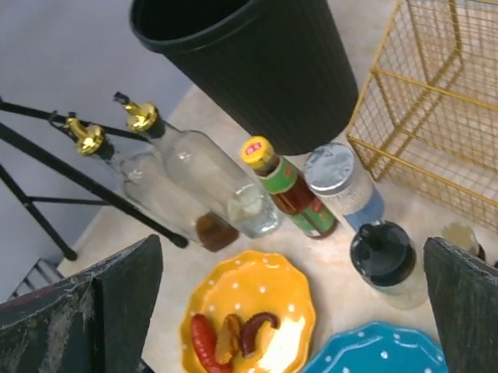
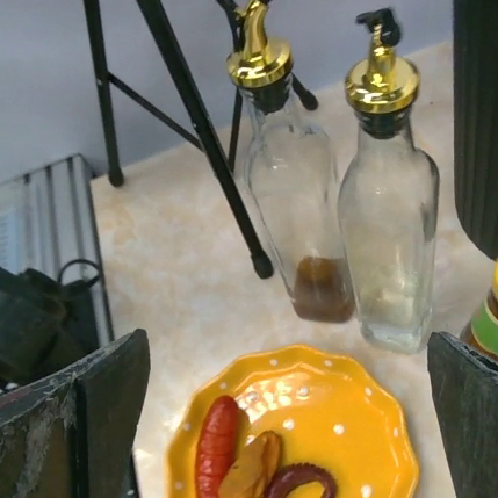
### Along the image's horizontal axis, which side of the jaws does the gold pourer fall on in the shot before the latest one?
left

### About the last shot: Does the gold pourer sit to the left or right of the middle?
right

